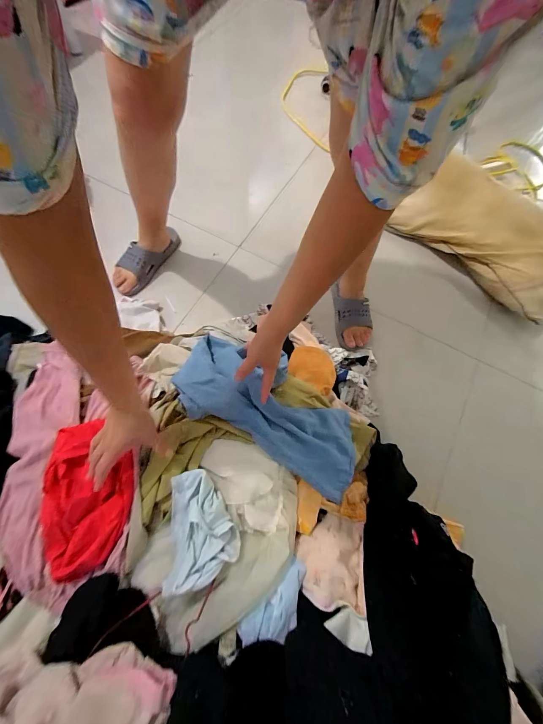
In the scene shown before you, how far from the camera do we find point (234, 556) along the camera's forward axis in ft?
1.54

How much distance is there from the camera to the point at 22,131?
180mm

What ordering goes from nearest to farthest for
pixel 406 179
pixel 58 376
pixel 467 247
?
pixel 406 179
pixel 58 376
pixel 467 247

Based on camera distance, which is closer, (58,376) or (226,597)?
(226,597)

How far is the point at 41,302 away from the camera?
0.904 feet

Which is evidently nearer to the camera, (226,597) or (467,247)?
(226,597)

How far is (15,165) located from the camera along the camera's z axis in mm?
189

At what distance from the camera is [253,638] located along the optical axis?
0.46 m

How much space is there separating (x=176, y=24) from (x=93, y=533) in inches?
30.01

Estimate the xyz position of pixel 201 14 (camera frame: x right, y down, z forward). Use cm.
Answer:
(-9.6, -47.2, 38.0)

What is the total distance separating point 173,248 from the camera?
0.92 meters

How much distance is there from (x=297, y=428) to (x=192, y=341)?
323mm

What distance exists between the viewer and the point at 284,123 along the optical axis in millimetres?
1382

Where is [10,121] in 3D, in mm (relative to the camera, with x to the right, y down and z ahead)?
(-162, -149, 174)

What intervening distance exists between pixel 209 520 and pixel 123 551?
15.5cm

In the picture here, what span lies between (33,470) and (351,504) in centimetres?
60.2

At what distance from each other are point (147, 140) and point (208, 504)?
62.9 cm

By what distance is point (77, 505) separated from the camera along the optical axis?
1.581ft

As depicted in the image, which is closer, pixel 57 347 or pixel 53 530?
pixel 53 530

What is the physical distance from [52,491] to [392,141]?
67.8 cm

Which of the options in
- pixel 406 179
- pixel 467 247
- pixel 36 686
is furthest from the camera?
pixel 467 247

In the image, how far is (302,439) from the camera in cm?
55.1

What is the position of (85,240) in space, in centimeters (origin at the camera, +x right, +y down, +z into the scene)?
(-18.3, -12.0, 27.6)
